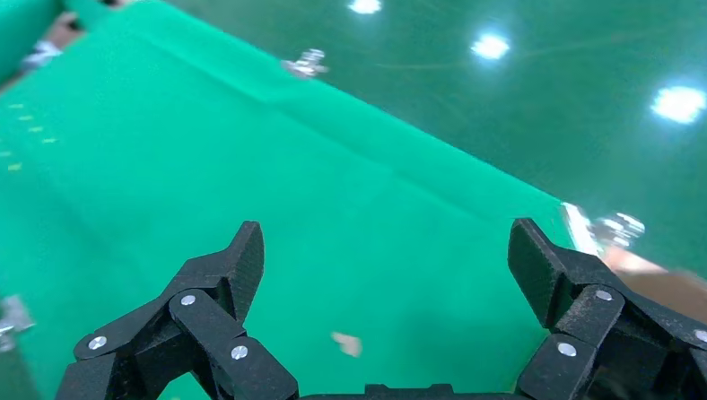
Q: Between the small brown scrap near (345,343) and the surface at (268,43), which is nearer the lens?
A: small brown scrap near (345,343)
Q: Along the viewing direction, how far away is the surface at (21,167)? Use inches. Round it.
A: 28
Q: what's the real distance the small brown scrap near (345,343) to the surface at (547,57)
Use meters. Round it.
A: 0.47
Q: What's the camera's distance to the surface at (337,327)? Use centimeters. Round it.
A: 45
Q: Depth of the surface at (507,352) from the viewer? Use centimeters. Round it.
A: 39
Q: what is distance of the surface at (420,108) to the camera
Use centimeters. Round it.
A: 56
